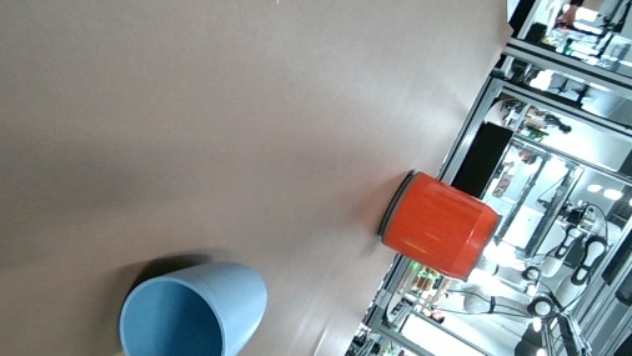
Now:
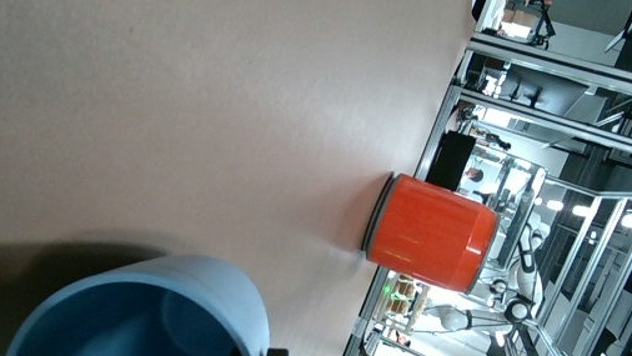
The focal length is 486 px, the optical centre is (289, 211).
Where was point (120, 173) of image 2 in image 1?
[192, 213]
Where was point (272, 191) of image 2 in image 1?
[285, 206]
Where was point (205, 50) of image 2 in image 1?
[240, 145]
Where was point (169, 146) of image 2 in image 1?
[217, 196]
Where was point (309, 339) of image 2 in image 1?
[323, 306]
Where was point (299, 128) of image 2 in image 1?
[306, 164]
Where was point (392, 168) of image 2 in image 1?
[413, 165]
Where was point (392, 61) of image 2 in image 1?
[400, 95]
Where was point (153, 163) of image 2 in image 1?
[208, 205]
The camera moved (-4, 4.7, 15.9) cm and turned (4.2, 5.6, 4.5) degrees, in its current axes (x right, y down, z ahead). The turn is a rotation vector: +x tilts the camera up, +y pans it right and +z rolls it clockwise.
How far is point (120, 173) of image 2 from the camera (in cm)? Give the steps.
Same point in image 1: (192, 213)
Lens distortion: small
Without the rotation = (192, 213) rotated by (-4.2, -5.6, -4.5) degrees = (143, 259)
Disparity in y = 259 - 173 = 86 px
Pixels from centre = 259 - 211 = 48 px
Depth = (focal length * move down - pixels from centre * move ahead) / disparity = (486 * 4.7 - 48 * 15.9) / 86 = (2284.2 - 763.2) / 86 = 1521 / 86 = 17.7 cm
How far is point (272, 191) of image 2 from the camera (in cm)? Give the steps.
Same point in image 1: (285, 206)
Lens distortion: small
Without the rotation = (285, 206) rotated by (-4.2, -5.6, -4.5) degrees = (238, 244)
Disparity in y = 244 - 191 = 53 px
Pixels from centre = 244 - 211 = 33 px
Depth = (focal length * move down - pixels from centre * move ahead) / disparity = (486 * 4.7 - 33 * 15.9) / 53 = (2284.2 - 524.7) / 53 = 1759.5 / 53 = 33.2 cm
